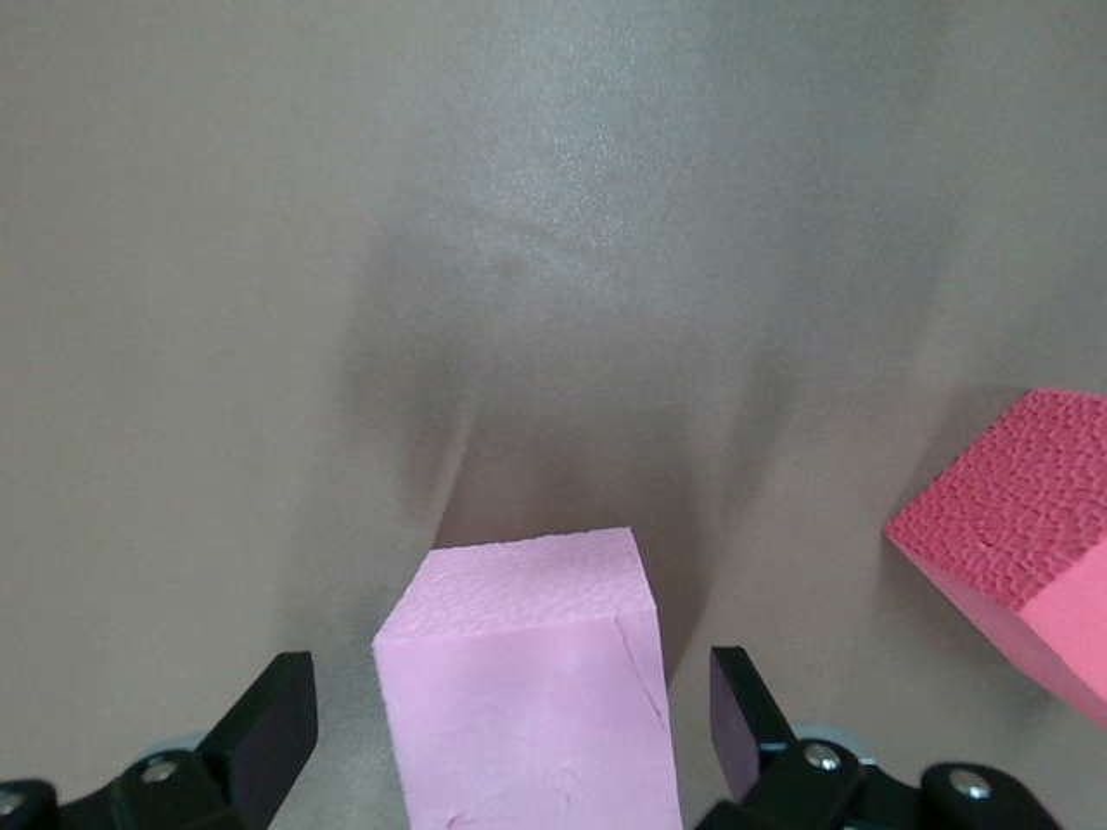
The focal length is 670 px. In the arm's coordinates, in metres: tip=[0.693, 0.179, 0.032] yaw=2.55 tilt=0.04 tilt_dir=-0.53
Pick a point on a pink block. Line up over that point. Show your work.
Pink block: pixel (523, 683)
Spot straight below the gripper: (513, 661)
Error right in the picture ~ 0.004 m
Error up in the picture ~ 0.005 m, after correcting for the viewing angle (in raw pixels, the point is below the landing spot)
Picture right, in the arm's axes = (cos(yaw), sin(yaw)) = (cos(2.55), sin(2.55)) = (-0.830, 0.558)
Picture up, in the arm's axes = (-sin(yaw), cos(yaw)) = (-0.558, -0.830)
Move = error right * picture right + error up * picture up = 0.004 * (-0.830, 0.558) + 0.005 * (-0.558, -0.830) = (-0.006, -0.002) m
New position = tip + move = (0.693, 0.179) + (-0.006, -0.002) = (0.687, 0.177) m
Length of the move = sqrt((-0.006)**2 + (-0.002)**2) = 0.006 m
Lined up to begin with (within 0.02 m)? 0.006 < 0.02, so yes
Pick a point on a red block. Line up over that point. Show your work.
Red block: pixel (1021, 538)
Spot straight below the gripper: (513, 661)
Error right in the picture ~ 0.120 m
Error up in the picture ~ 0.030 m
Picture right, in the arm's axes = (cos(yaw), sin(yaw)) = (cos(2.55), sin(2.55)) = (-0.830, 0.558)
Picture up, in the arm's axes = (-sin(yaw), cos(yaw)) = (-0.558, -0.830)
Move = error right * picture right + error up * picture up = 0.120 * (-0.830, 0.558) + 0.030 * (-0.558, -0.830) = (-0.116, 0.042) m
New position = tip + move = (0.693, 0.179) + (-0.116, 0.042) = (0.577, 0.221) m
Length of the move = sqrt((-0.116)**2 + 0.042**2) = 0.123 m
Lined up to begin with (within 0.02 m)? 0.123 >= 0.02, so no
